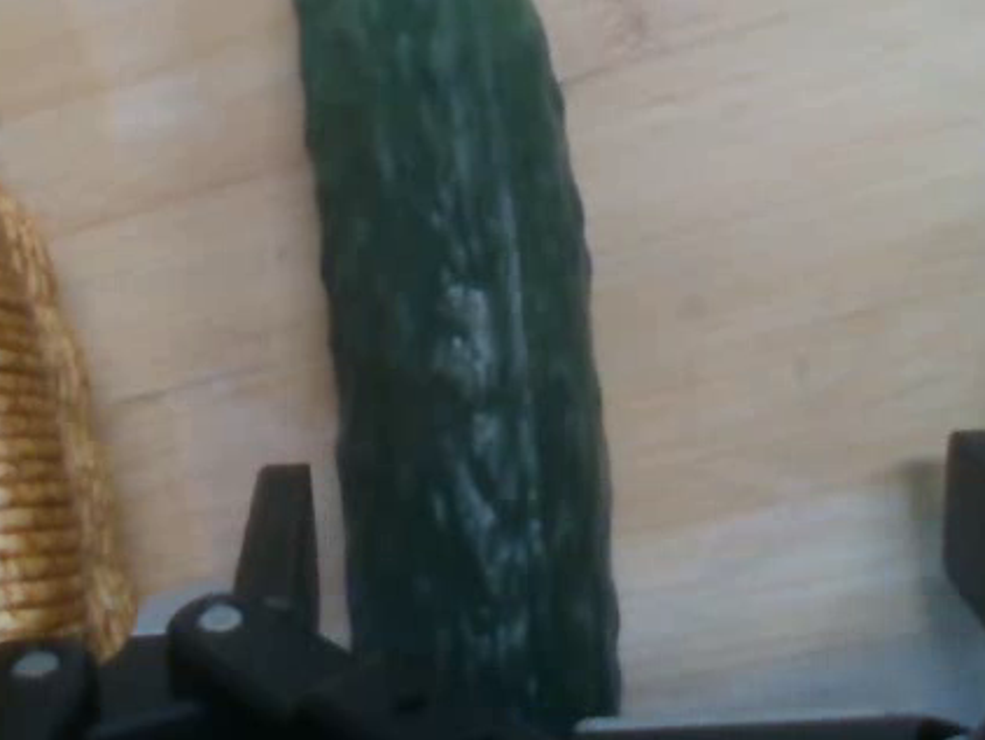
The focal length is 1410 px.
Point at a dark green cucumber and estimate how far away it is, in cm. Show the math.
Pixel: (451, 222)
Edge pixels: (326, 275), (584, 252)
Size in the image = √((584 - 326)² + (275 - 252)²) = 259 px
Physical size ≈ 3.7 cm
Depth = focal length × physical size / size in the image = 1410 × 3.7 / 259 = 20.1 cm
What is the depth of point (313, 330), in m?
0.23
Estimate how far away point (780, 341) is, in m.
0.21
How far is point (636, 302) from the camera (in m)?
0.22
